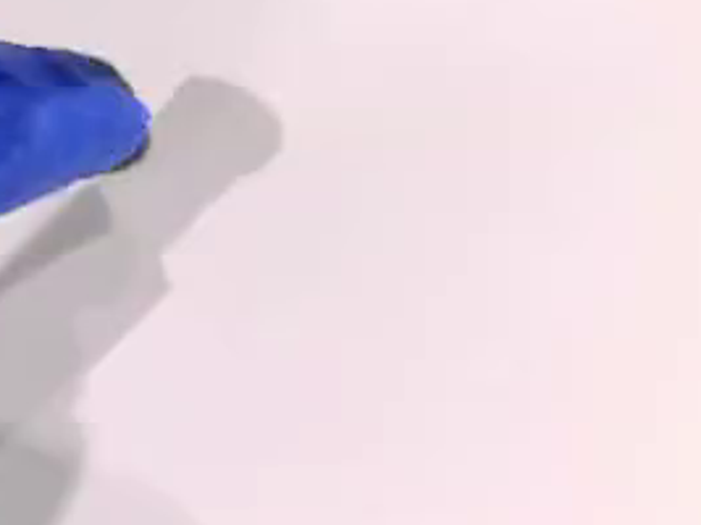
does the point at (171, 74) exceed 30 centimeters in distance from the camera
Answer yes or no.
no
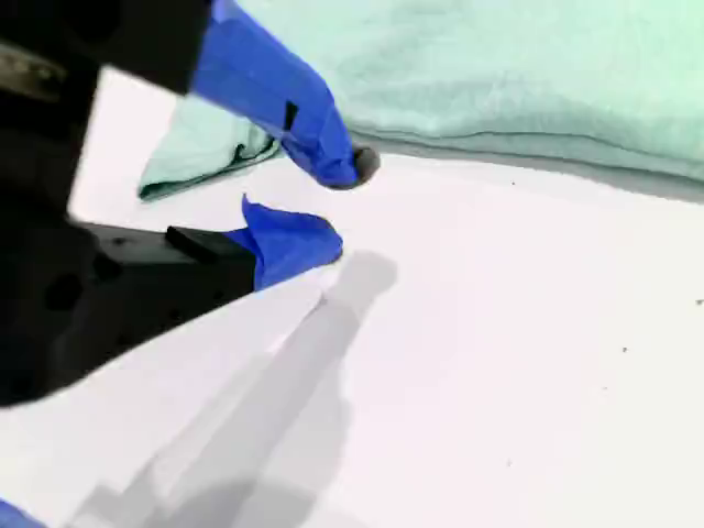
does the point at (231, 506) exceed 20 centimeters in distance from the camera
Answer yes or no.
no
